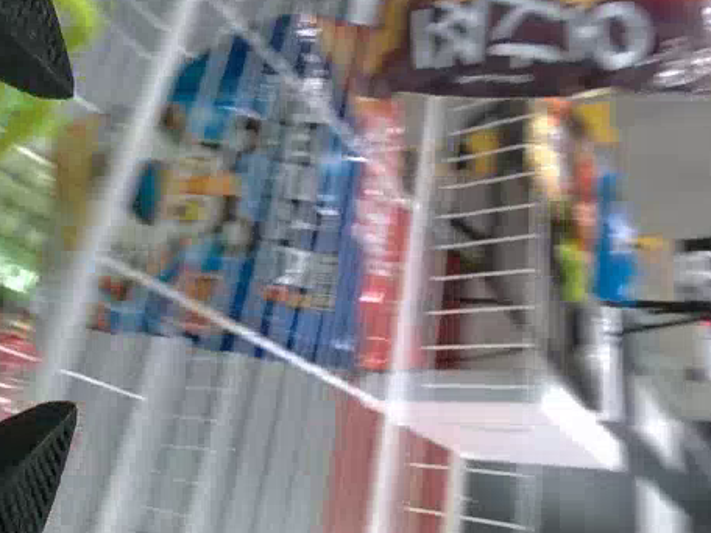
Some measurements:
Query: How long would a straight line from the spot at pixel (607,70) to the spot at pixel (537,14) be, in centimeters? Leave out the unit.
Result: 6.1
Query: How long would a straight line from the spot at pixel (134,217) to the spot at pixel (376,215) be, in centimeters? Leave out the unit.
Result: 18.8
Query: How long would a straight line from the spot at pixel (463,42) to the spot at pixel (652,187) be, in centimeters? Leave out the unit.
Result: 185.9
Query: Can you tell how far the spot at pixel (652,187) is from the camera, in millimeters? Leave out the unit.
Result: 2059
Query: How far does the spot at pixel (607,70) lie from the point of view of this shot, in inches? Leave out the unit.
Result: 16.4
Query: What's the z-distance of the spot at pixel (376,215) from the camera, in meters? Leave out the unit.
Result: 0.477
